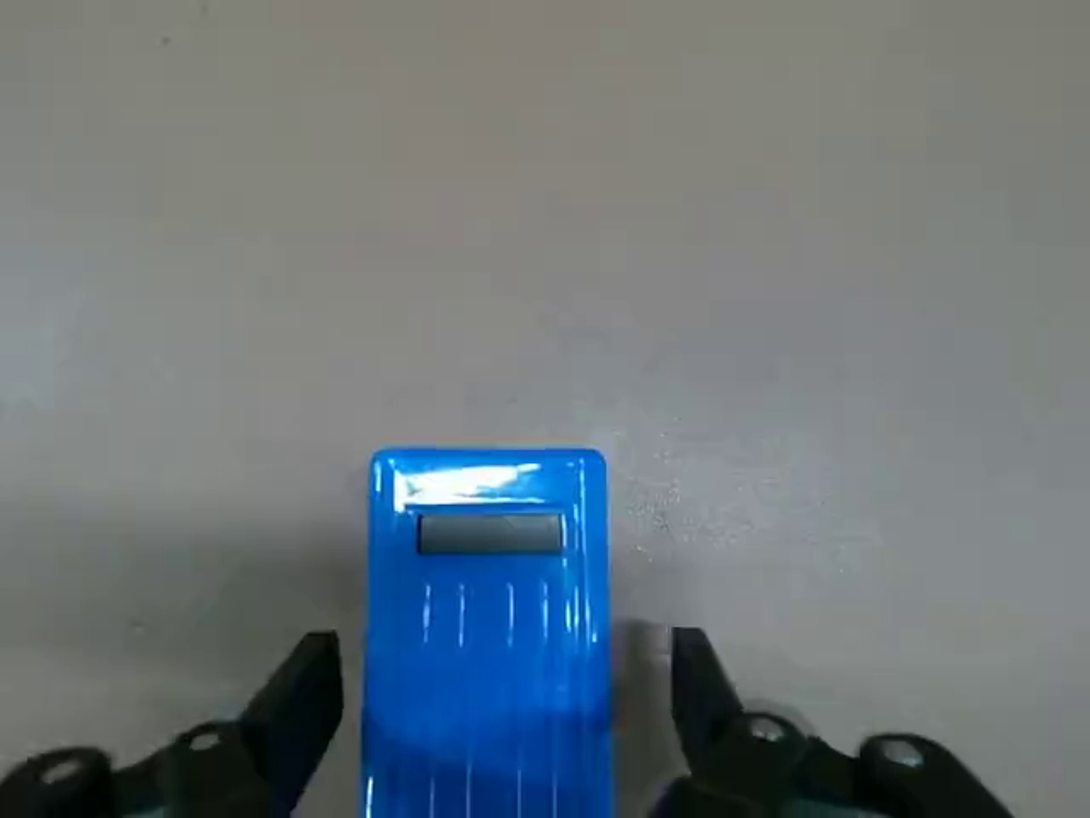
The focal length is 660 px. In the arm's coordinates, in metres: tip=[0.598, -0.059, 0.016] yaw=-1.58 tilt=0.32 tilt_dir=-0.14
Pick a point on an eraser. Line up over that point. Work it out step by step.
Eraser: at (487, 564)
Where the gripper would land: (511, 643)
Offset right in the picture: about -0.004 m
Offset up in the picture: about 0.019 m
Picture right, in the arm's axes = (cos(yaw), sin(yaw)) = (cos(-1.58), sin(-1.58)) = (-0.009, -1.000)
Picture up, in the arm's axes = (-sin(yaw), cos(yaw)) = (1.000, -0.009)
Move = offset right * picture right + offset up * picture up = -0.004 * (-0.009, -1.000) + 0.019 * (1.000, -0.009) = (0.019, 0.004) m
New position = tip + move = (0.598, -0.059) + (0.019, 0.004) = (0.617, -0.055) m
Length of the move = sqrt(0.019^2 + 0.004^2) = 0.019 m
Lined up before moving (within 0.02 m)? 0.019 < 0.02, so yes
